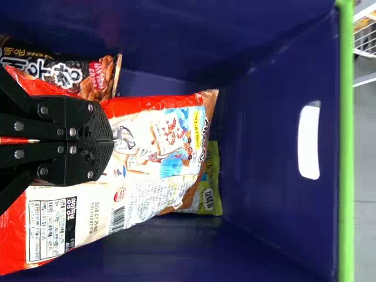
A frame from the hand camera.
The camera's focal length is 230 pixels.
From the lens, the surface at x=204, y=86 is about 33 cm away.
